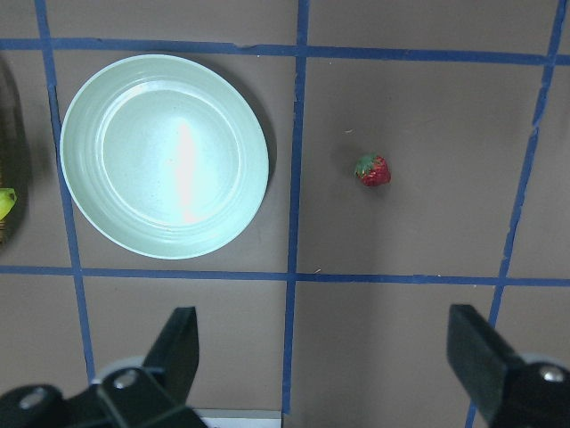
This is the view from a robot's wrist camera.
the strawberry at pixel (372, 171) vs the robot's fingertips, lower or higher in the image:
Higher.
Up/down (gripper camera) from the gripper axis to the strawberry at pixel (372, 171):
Up.
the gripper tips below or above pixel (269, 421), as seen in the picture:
Above.
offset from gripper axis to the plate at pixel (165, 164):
146 mm left and 32 mm up.
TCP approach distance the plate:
271 mm.
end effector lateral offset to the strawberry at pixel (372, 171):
61 mm right.
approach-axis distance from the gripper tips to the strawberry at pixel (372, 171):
259 mm.
